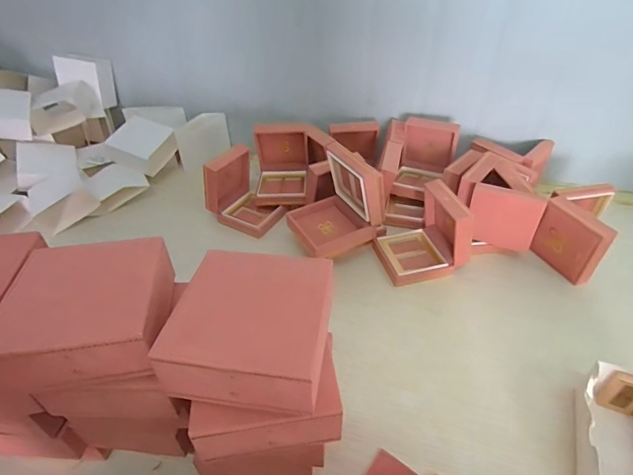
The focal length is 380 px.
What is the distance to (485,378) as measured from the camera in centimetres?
44.1

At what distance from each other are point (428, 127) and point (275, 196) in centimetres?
29.0

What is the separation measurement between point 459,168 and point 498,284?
184 mm

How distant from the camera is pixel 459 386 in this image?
1.423 ft

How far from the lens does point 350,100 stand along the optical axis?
0.72m

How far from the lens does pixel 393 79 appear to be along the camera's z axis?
68.3cm

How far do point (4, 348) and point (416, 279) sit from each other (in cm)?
45.4

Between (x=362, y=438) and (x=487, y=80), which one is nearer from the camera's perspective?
(x=362, y=438)

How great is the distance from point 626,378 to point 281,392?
372 mm

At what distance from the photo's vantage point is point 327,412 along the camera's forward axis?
0.744ft

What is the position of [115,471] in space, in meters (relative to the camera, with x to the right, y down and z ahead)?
(-0.191, 0.221, 0.363)

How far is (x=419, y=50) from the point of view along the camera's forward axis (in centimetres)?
64.4

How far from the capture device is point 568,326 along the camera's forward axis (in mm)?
489

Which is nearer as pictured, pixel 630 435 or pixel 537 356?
pixel 630 435

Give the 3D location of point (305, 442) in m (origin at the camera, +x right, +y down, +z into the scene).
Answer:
(-0.007, 0.130, 0.242)

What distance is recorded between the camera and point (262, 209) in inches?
26.31

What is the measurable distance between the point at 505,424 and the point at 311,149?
1.650 ft

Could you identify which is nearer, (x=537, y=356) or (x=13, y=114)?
(x=537, y=356)

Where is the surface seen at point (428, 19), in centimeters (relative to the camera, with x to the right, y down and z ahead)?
(17.9, -34.9, 61.3)

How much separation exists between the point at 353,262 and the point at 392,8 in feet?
1.36

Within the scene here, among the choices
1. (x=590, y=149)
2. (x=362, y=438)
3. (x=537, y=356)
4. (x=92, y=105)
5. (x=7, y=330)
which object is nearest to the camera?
(x=7, y=330)

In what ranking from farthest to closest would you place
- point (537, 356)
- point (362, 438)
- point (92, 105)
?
point (92, 105)
point (537, 356)
point (362, 438)

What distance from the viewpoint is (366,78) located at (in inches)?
27.15
